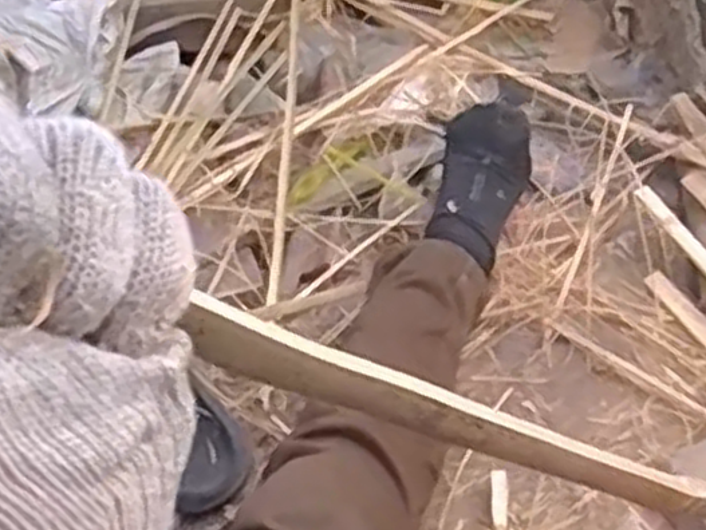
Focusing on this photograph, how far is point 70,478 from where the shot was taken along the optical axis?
0.661ft

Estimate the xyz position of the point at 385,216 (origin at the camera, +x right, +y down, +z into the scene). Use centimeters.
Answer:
(3.6, -5.4, 106.1)

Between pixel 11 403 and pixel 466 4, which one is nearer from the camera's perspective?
pixel 11 403

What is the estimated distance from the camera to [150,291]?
0.223 meters

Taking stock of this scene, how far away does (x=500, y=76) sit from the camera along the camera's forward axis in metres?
1.194

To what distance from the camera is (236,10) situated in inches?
46.71

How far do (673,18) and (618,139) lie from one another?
0.231 meters

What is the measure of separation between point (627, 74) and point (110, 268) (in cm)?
113.3

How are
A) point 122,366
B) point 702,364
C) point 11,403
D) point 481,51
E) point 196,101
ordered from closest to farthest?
point 11,403
point 122,366
point 702,364
point 196,101
point 481,51

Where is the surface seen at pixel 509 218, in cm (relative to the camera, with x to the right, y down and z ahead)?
(17.2, -5.1, 105.4)

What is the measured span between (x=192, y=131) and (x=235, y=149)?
0.170 feet

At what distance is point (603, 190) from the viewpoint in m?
1.046

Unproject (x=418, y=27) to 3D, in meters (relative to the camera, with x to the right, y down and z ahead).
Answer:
(0.087, -0.316, 1.276)

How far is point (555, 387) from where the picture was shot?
0.983 metres

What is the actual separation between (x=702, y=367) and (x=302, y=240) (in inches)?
17.21

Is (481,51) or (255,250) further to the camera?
(481,51)

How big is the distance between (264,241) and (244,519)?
43.1 cm

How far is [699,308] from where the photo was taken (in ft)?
3.347

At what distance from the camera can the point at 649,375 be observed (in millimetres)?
975

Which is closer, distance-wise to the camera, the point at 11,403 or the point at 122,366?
the point at 11,403

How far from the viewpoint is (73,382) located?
20.7cm

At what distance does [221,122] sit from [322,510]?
54.4 centimetres

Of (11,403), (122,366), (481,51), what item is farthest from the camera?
(481,51)
